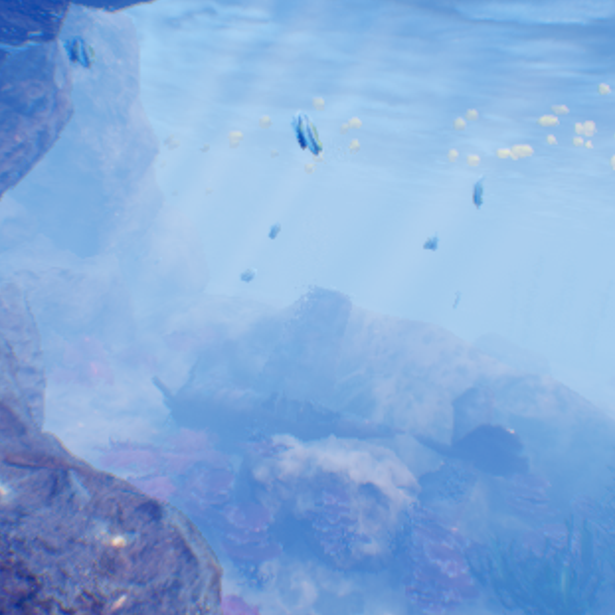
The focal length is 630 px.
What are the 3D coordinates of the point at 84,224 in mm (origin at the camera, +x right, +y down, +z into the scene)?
(-8931, -3480, 25893)

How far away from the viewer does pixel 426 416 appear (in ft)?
57.8

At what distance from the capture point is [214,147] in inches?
2259

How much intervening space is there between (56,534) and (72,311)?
62.8 ft

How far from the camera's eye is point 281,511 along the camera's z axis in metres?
15.2

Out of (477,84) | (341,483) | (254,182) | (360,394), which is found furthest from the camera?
(254,182)

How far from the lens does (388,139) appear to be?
124ft

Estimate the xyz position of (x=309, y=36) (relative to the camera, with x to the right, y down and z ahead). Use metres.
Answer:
(0.11, -9.55, 21.42)

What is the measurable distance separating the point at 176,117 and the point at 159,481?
112 ft

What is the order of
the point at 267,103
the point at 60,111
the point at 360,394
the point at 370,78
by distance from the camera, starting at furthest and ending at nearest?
the point at 267,103 > the point at 370,78 > the point at 360,394 > the point at 60,111

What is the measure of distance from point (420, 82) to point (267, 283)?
39.6 meters

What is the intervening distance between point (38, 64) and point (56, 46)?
68 centimetres

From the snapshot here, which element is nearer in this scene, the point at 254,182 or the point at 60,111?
the point at 60,111

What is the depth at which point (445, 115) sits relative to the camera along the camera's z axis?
95.7ft

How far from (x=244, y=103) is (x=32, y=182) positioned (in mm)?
14535

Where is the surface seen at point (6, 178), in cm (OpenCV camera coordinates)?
(-545, -241, 1173)

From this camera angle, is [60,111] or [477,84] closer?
[60,111]

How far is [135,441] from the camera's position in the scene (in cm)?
1784

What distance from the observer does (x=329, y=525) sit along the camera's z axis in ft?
47.6

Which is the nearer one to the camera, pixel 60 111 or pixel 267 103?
pixel 60 111

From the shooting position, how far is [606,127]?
85.2ft

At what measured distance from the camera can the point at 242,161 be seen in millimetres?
64705

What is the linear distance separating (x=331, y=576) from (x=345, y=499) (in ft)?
5.26
